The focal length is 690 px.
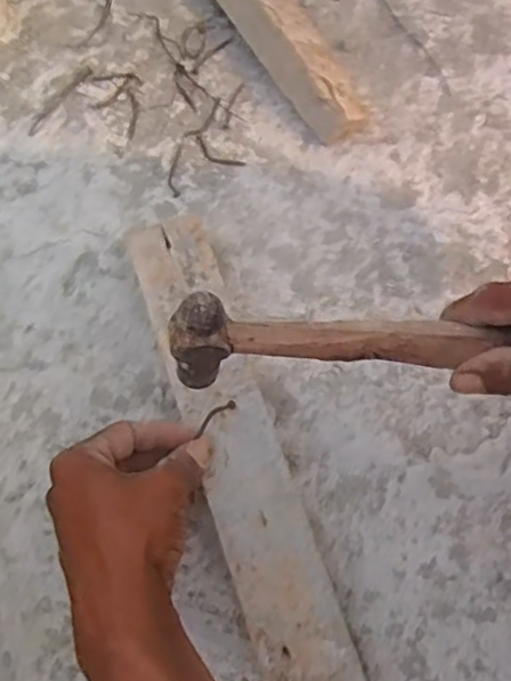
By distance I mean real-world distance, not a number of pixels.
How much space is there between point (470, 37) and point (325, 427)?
1.158 feet

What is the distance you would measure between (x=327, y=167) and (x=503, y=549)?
304 mm

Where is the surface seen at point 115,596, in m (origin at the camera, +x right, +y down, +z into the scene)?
(-0.063, 0.116, 0.307)

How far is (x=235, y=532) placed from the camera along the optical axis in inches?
15.95

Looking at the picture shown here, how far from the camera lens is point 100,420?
1.548ft

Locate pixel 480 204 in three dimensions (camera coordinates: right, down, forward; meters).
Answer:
(0.170, -0.102, 0.529)

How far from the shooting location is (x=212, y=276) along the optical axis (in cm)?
46.3

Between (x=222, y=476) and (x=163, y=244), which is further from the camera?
(x=163, y=244)

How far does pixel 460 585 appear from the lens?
438 mm

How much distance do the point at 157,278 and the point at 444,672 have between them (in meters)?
0.307

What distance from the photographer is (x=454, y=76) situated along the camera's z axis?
22.39 inches

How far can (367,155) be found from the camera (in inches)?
21.42

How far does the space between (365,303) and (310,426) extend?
0.323 ft

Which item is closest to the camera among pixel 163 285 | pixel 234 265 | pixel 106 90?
pixel 163 285

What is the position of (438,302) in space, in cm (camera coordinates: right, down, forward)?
(13.1, -2.7, 50.1)

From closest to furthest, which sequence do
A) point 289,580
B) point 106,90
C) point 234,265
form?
point 289,580, point 234,265, point 106,90

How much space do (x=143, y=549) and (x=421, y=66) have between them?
1.475ft

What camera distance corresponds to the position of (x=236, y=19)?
57.8 centimetres

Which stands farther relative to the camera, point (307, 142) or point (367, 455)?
point (307, 142)

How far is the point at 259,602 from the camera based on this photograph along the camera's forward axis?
0.399 metres

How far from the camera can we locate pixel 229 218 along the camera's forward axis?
0.525m

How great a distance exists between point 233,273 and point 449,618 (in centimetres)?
27.1

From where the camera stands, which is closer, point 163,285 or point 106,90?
point 163,285
